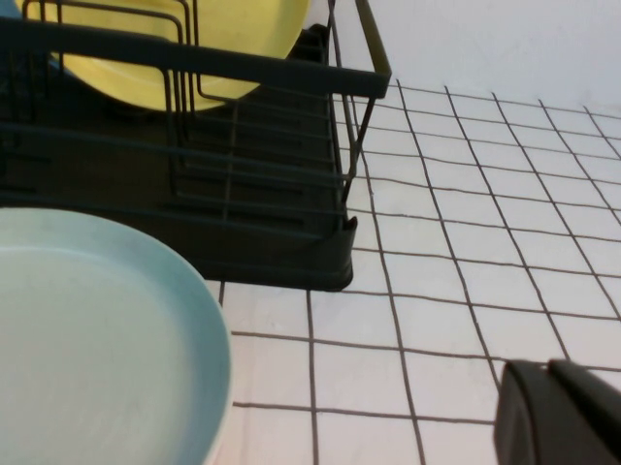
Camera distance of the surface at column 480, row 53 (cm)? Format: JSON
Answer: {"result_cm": 56.2}
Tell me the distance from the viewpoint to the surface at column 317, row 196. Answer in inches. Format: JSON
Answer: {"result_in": 14.8}
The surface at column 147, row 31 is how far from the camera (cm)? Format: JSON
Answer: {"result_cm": 38.7}
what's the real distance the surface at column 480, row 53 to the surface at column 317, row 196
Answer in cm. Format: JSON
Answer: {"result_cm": 28.6}
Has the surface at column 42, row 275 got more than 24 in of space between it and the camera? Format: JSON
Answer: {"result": false}
